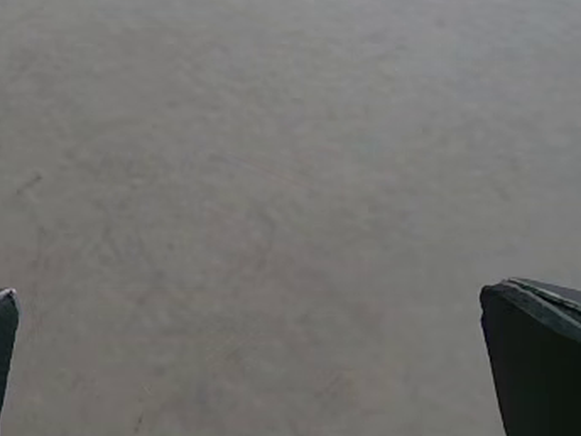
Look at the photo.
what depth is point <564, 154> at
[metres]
I'd say 0.189m.
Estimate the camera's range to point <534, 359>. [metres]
0.090m, roughly.
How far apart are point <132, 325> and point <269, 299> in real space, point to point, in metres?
My estimate is 0.032m.
